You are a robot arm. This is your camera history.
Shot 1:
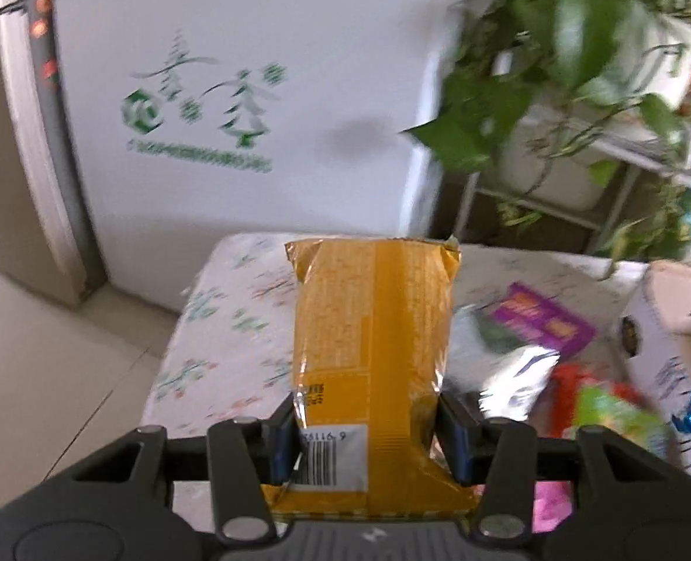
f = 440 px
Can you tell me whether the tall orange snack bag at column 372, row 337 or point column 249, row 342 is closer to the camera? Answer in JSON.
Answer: {"result": "tall orange snack bag at column 372, row 337"}
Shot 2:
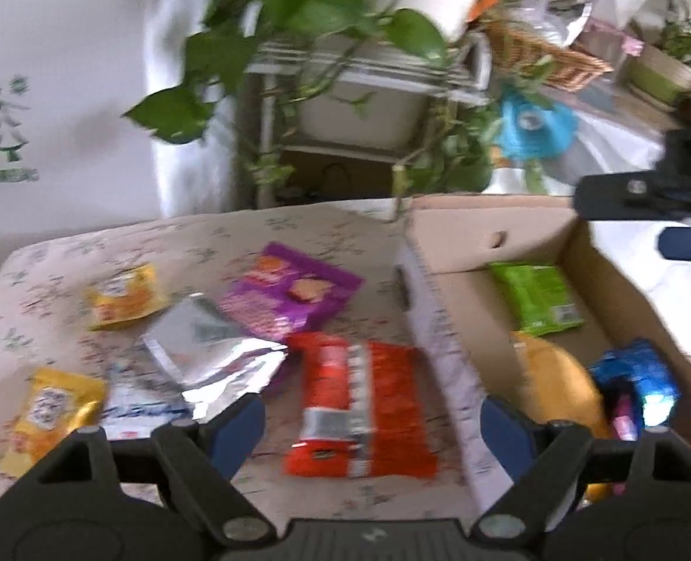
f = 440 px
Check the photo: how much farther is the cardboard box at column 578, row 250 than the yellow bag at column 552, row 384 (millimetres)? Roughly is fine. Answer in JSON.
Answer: {"result_mm": 147}
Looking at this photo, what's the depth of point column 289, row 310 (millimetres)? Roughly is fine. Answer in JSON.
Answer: {"result_mm": 300}
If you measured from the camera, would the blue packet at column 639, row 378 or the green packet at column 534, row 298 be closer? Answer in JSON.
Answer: {"result": "blue packet"}
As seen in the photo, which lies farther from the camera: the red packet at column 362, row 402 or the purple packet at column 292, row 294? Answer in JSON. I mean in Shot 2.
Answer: {"result": "purple packet"}
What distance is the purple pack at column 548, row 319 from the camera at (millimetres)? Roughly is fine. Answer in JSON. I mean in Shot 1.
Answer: {"result_mm": 329}
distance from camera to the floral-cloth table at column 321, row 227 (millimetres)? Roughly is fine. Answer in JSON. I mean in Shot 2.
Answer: {"result_mm": 437}
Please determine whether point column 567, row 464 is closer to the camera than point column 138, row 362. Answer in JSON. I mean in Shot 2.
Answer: {"result": true}
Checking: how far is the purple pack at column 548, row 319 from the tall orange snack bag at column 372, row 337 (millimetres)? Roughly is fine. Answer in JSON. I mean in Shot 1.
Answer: {"result_mm": 259}
